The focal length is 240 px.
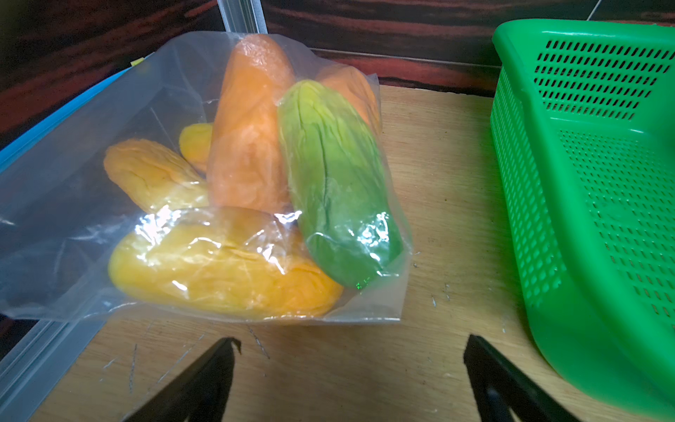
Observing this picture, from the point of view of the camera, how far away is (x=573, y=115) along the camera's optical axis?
0.29 meters

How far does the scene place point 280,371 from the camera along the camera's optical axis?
0.492 feet

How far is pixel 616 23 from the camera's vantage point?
271 mm

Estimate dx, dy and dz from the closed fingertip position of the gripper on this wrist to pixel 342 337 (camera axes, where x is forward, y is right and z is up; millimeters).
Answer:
(66, -2, -29)

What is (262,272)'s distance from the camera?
11.4cm

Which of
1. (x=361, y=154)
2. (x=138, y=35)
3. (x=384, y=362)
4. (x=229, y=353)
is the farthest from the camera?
(x=138, y=35)

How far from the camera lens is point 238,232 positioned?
116 mm

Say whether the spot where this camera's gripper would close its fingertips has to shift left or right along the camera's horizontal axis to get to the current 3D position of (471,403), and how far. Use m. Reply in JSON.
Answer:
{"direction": "right", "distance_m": 0.074}

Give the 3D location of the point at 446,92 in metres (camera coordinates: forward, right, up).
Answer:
(0.364, 0.156, 0.175)

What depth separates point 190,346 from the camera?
0.16 meters

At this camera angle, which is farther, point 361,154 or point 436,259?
point 436,259

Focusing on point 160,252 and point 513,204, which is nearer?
point 160,252

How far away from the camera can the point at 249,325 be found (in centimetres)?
16.8

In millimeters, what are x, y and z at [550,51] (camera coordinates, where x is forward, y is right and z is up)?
(264, 229, 171)

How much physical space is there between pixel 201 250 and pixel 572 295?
0.583 feet

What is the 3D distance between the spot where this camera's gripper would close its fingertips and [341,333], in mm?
73

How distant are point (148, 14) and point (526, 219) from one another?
429 millimetres

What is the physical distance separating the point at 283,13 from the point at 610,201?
0.45 meters

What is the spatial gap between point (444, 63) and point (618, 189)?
0.803 ft

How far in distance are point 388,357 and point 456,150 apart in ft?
0.73

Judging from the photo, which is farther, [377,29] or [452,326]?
[377,29]

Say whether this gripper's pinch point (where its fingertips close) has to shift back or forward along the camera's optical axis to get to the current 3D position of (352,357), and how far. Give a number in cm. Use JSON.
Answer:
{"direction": "forward", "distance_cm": 5.9}

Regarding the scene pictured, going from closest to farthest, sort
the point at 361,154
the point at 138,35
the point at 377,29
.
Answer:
the point at 361,154
the point at 138,35
the point at 377,29

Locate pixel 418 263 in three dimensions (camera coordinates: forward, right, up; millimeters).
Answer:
(191, 58, -38)

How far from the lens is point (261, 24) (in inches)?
14.18

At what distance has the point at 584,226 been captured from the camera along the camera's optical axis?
0.10m

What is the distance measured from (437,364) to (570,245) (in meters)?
0.10
